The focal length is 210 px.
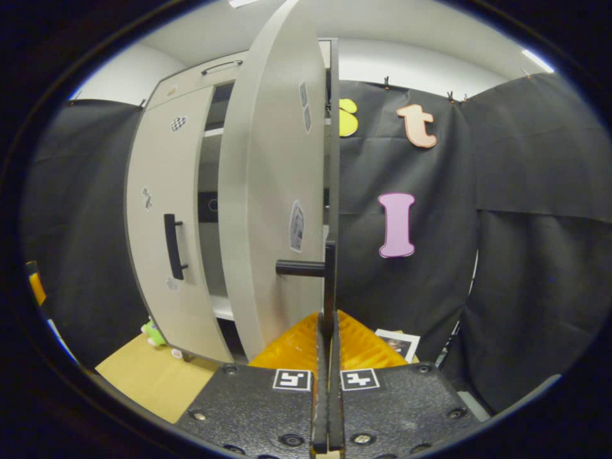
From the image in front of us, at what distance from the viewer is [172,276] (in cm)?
38.8

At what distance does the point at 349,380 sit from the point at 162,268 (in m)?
0.487

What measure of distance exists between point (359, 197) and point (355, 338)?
31.51 inches

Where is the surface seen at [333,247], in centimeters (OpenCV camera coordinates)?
(1.6, 1.2, 11.8)

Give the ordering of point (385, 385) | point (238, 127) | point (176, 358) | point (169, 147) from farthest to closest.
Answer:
1. point (176, 358)
2. point (169, 147)
3. point (238, 127)
4. point (385, 385)

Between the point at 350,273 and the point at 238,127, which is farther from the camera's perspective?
the point at 350,273

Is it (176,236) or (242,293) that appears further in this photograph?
(176,236)

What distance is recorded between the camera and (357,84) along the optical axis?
2.643 ft

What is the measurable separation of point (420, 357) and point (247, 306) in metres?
1.374

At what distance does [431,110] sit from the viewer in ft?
2.474

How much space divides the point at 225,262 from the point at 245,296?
0.028 m

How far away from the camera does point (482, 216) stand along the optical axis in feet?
2.312

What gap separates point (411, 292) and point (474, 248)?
0.422m

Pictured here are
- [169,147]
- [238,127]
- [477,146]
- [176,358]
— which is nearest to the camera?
[238,127]

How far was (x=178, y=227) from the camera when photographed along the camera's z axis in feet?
1.196

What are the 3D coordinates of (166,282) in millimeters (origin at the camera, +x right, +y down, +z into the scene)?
(-339, 140, 394)

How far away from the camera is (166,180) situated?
0.354 metres

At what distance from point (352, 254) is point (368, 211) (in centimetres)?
22.5

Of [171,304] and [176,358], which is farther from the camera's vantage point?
[176,358]

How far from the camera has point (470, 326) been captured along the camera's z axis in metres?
0.703

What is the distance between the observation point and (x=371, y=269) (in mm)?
867

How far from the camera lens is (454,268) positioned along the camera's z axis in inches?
31.73

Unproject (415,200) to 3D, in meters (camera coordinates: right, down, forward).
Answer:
(0.482, -0.149, 0.802)
